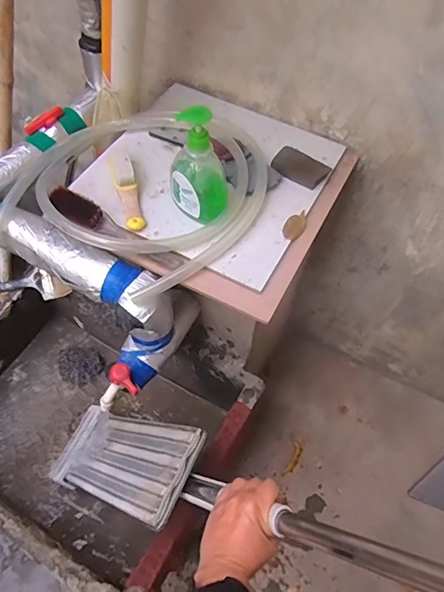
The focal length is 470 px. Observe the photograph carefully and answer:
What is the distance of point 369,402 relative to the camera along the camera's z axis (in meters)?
1.318

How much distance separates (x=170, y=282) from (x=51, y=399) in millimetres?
557

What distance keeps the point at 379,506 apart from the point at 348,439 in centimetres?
16.9

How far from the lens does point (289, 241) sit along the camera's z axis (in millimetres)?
714

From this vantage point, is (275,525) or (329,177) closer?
(275,525)

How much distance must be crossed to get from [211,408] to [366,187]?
0.581 m

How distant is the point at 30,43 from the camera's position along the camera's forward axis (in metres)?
1.011

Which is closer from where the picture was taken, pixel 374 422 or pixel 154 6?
pixel 154 6

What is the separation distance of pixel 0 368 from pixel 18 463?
0.227 metres

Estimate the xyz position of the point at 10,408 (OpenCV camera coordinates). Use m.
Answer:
(-0.472, 0.250, 1.048)

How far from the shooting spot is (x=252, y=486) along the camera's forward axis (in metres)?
0.537

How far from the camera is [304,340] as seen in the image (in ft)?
4.520

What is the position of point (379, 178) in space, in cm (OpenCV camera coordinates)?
(28.7, -21.4, 85.2)

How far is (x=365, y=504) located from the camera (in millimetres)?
1158

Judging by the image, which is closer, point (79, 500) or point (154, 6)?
point (154, 6)

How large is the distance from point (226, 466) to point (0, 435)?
1.756 ft

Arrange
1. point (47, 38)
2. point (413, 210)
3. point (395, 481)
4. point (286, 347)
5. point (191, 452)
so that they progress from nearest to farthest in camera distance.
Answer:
1. point (191, 452)
2. point (413, 210)
3. point (47, 38)
4. point (395, 481)
5. point (286, 347)

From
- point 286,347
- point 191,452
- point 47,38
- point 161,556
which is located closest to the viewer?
point 191,452

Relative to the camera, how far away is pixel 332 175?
2.629 ft

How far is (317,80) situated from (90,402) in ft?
2.652

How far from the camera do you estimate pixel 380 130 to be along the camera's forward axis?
0.781 metres

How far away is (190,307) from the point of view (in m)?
0.805

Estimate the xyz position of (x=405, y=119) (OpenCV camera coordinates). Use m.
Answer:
(0.292, -0.280, 0.745)
